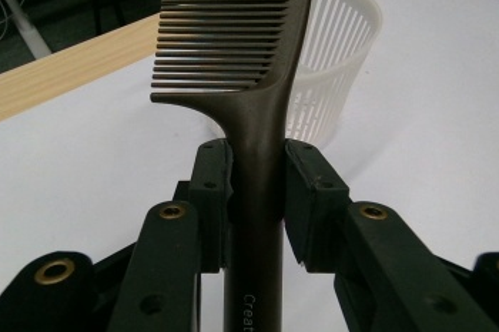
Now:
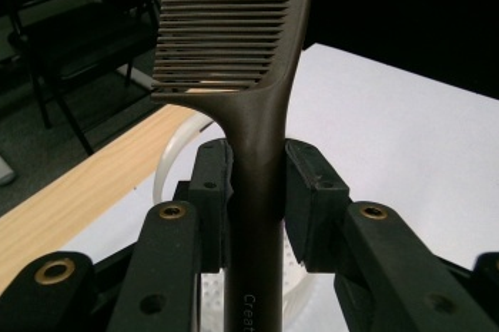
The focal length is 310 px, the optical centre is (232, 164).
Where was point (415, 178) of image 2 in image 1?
[456, 82]
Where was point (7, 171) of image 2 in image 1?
hidden
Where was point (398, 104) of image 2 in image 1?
[459, 20]
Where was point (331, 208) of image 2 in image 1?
on the gripper
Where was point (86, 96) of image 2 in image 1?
[138, 12]
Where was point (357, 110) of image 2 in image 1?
[412, 18]
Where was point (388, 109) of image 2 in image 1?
[447, 22]
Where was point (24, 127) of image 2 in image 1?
[77, 32]
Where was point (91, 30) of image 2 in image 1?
out of view
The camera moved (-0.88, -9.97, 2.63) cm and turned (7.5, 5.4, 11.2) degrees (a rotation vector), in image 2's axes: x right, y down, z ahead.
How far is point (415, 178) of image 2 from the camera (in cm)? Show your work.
Match in image 1: (456, 82)
Lens distortion: small
Corrected for the turn = (456, 82) rotated by (-7.5, -5.4, -11.2) degrees = (394, 92)
Shift in y = 92 − 178 = -86 px
Pixels from centre = 92 − 164 = -72 px
Depth = (focal length × move down − pixels from centre × move ahead) ÷ shift = (310 × (-9.97) − (-72) × 2.63) ÷ (-86) = (-3090.7 − (-189.36)) ÷ (-86) = -2901.34 ÷ (-86) = 33.7 cm
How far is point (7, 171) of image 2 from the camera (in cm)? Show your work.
Match in image 1: hidden, so can't triangulate
Estimated depth ≈ 116.5 cm
